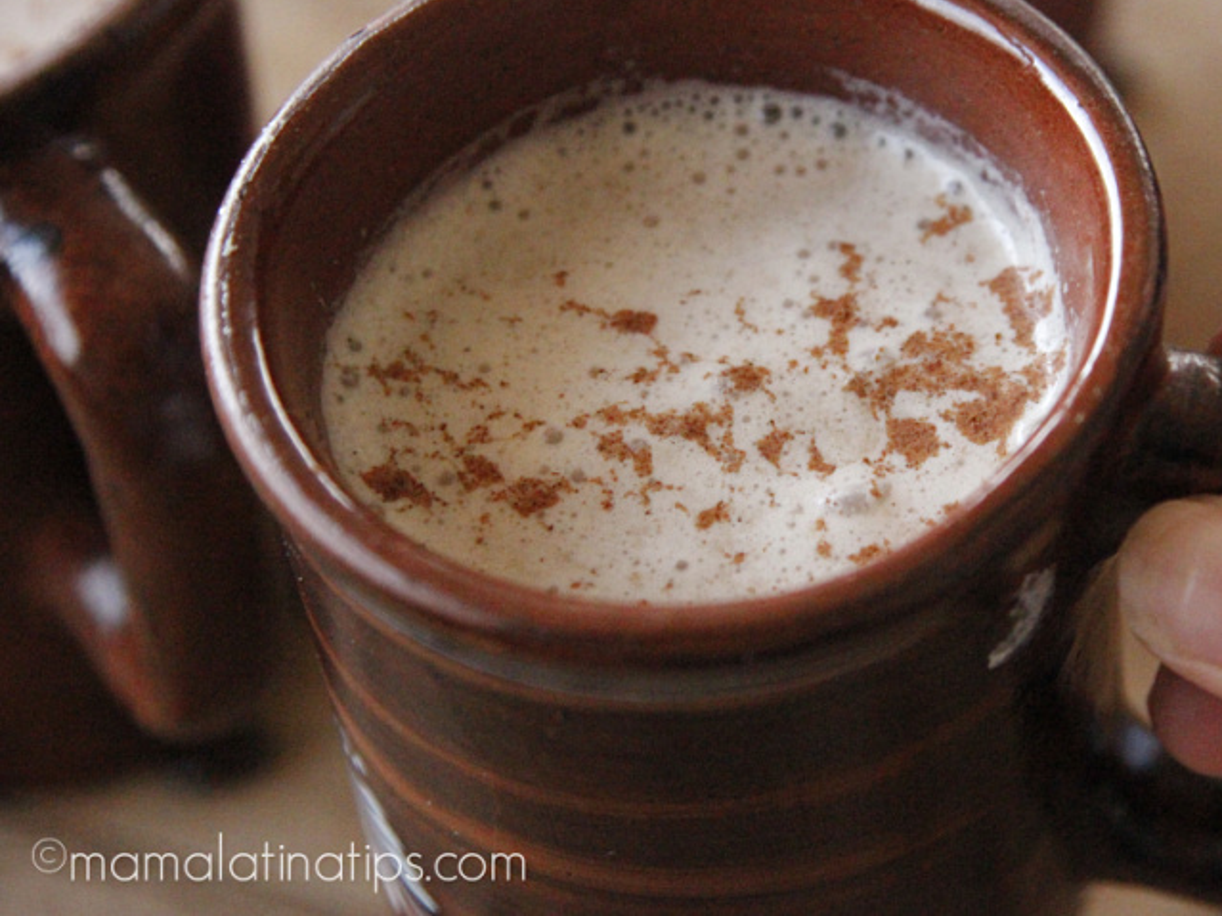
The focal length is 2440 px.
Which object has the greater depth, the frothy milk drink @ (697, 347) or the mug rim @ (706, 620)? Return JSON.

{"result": "frothy milk drink"}

